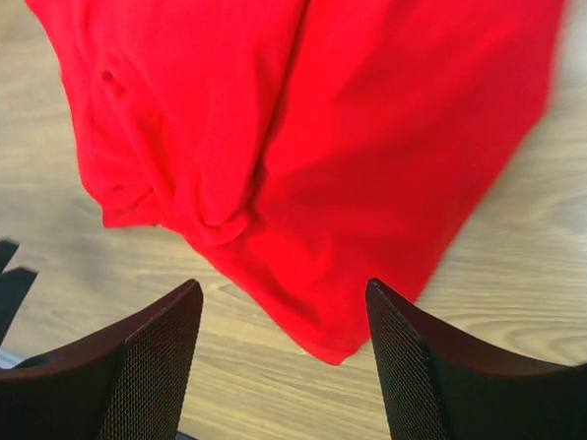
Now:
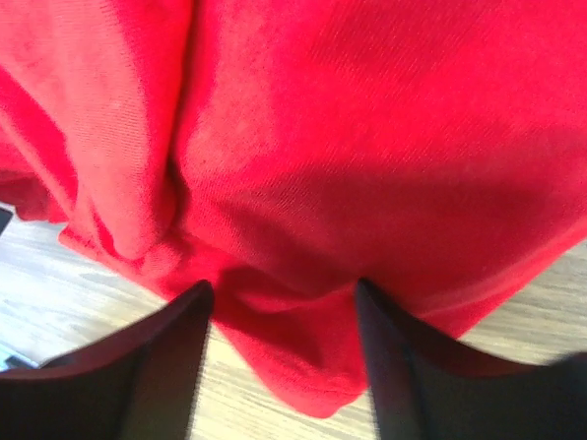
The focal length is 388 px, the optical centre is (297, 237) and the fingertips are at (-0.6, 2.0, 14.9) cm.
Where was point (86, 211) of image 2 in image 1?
[186, 200]
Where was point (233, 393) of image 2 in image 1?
[252, 372]
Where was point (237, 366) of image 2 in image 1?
[260, 342]
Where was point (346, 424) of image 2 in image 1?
[341, 385]
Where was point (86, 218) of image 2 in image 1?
[184, 204]
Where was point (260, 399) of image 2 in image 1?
[274, 373]
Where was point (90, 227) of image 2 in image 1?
[187, 209]
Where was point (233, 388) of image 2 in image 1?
[253, 367]
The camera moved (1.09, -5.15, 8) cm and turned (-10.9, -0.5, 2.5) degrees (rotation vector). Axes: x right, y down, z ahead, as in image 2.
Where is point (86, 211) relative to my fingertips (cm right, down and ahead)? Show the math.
In image 1: (186, 200)
Lens distortion: small
Without the rotation = (186, 200) rotated by (10.9, 0.5, -2.5) degrees = (183, 128)
Parallax in x = 183 - 86 = 97 px
Pixels from centre = 183 - 297 = -114 px
Depth = (focal length * move right - pixels from centre * move ahead) / parallax = (388 * 1.09 - (-114) * 8) / 97 = (422.92 - (-912)) / 97 = 1334.92 / 97 = 13.8 cm
Right of the camera = (x - centre x) * depth / focal length = (86 - 297) * 13.8 / 388 = -7.5 cm
Down from the camera = (y - centre y) * depth / focal length = (211 - 237) * 13.8 / 388 = -0.9 cm
From the fingertips = (right, down, depth) - fingertips = (-7.5, -0.9, 13.8) - (-0.6, 2.0, 14.9) = (-6.9, -2.9, -1.1) cm
Between the fingers? no
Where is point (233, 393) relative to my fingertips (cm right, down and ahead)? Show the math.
In image 1: (252, 372)
Lens distortion: small
Without the rotation = (252, 372) rotated by (10.9, 0.5, -2.5) degrees = (262, 295)
Parallax in y = 295 - 393 = -98 px
Pixels from centre = 295 - 237 = 58 px
Depth = (focal length * move down - pixels from centre * move ahead) / parallax = (388 * (-5.15) - 58 * 8) / (-98) = (-1998.2 - 464) / (-98) = -2462.2 / (-98) = 25.1 cm
Right of the camera = (x - centre x) * depth / focal length = (233 - 297) * 25.1 / 388 = -4.1 cm
Down from the camera = (y - centre y) * depth / focal length = (393 - 237) * 25.1 / 388 = 10.1 cm
From the fingertips = (right, down, depth) - fingertips = (-4.1, 10.1, 25.1) - (-0.6, 2.0, 14.9) = (-3.5, 8.1, 10.2) cm
Between the fingers? no
